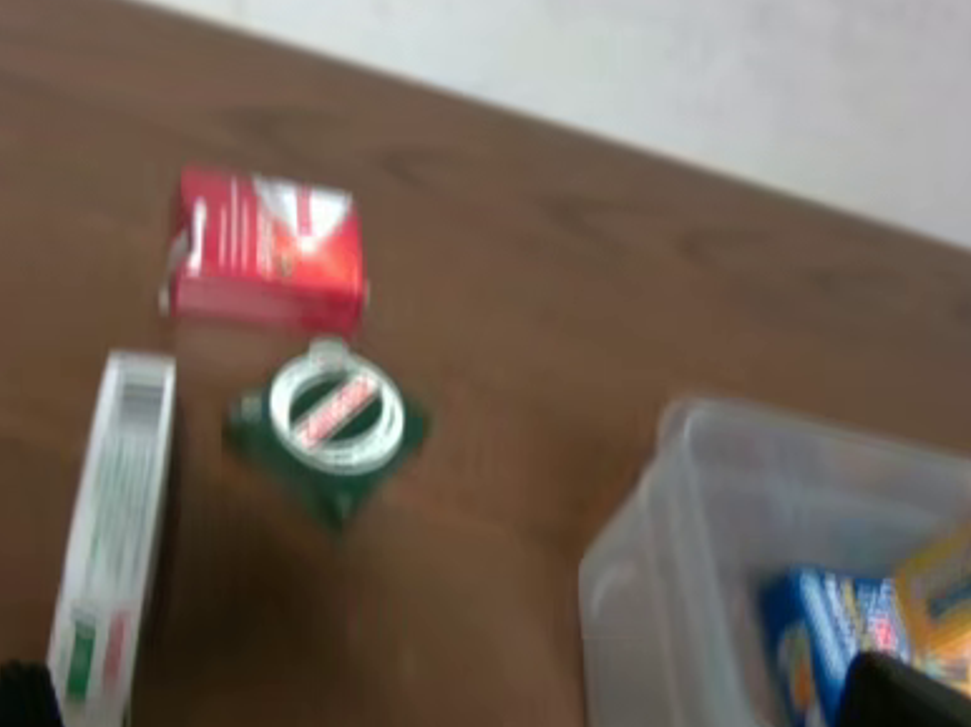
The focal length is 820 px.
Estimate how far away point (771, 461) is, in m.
0.306
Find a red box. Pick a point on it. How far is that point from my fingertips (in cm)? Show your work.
Where the fingertips would meet: pixel (421, 700), depth ~ 9.5 cm
Red box: pixel (267, 267), depth ~ 36.7 cm
Forward = object depth - fingertip depth = 36.7 - 9.5 = 27.2 cm
Right of the fingertips ~ -7.2 cm
Down from the fingertips ~ -9.8 cm
Distance = sqrt(forward**2 + right**2 + down**2) = sqrt(27.2**2 + (-7.2)**2 + (-9.8)**2) = 29.8 cm
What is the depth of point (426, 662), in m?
0.310
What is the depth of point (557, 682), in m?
0.322
